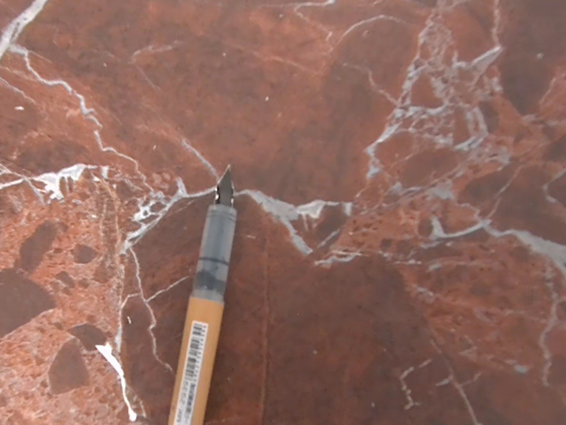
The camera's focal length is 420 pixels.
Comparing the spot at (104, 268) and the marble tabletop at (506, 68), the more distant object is the marble tabletop at (506, 68).
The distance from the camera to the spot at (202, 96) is 16.5 cm.
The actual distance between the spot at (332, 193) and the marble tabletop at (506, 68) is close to 7.6 cm.
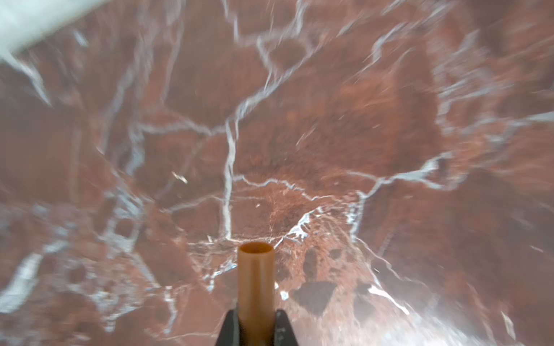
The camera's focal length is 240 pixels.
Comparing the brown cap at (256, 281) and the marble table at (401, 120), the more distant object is the marble table.
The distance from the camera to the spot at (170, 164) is 18.4 cm.
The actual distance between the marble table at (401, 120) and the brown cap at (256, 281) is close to 14.9 cm.
